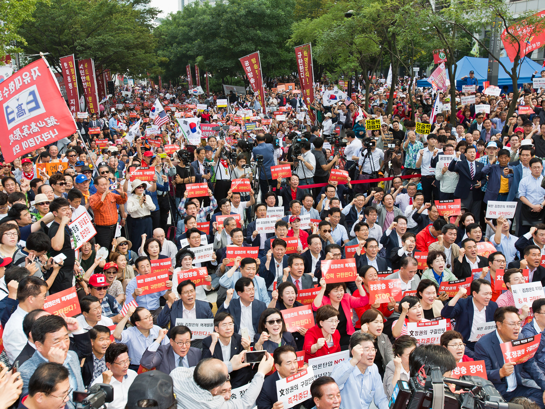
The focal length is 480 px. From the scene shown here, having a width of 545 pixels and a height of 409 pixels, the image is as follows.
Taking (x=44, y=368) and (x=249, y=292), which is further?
(x=249, y=292)

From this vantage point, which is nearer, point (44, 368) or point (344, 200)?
point (44, 368)

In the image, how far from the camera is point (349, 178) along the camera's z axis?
28.6 feet

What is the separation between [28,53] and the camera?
31062 millimetres

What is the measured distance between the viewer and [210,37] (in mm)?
36019

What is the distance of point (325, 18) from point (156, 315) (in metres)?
21.2

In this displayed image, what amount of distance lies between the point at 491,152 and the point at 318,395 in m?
5.94

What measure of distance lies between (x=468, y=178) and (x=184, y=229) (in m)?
4.69

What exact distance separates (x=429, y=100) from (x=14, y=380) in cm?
1934

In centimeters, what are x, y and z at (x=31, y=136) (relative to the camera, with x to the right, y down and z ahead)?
(-300, -85, 612)

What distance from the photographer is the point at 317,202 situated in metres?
8.84

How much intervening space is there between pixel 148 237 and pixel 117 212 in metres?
0.63

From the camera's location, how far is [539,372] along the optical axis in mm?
4329

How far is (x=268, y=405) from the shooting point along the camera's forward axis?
405 centimetres

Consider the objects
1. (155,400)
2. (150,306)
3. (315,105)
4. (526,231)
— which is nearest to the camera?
(155,400)

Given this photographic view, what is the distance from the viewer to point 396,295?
535 cm

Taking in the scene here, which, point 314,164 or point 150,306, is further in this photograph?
point 314,164

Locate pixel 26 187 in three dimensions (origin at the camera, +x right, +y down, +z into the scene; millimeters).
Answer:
(-4198, -288, 8363)

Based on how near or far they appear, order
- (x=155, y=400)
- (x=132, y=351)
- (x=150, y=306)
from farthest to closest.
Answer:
1. (x=150, y=306)
2. (x=132, y=351)
3. (x=155, y=400)

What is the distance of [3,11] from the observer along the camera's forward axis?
16142mm

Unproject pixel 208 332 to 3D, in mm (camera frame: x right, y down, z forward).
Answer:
(-625, 1253, 4773)

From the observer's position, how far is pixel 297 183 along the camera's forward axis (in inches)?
335

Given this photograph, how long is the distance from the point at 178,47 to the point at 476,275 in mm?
39175
